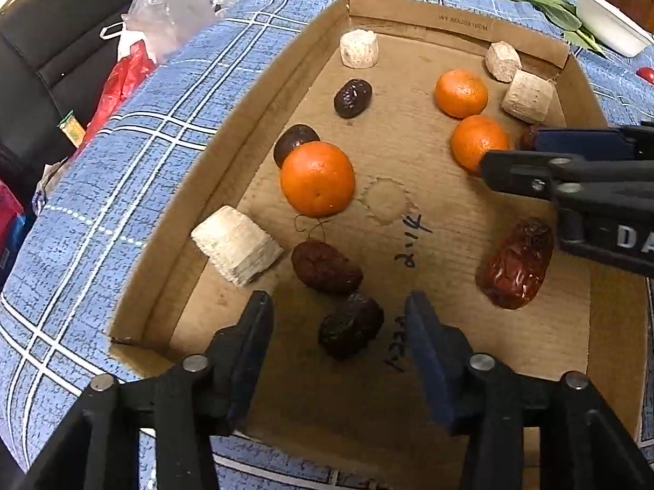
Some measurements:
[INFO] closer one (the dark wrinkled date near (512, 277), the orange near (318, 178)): The dark wrinkled date
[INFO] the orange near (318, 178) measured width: 32 millimetres
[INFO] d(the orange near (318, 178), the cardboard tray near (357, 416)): 98 millimetres
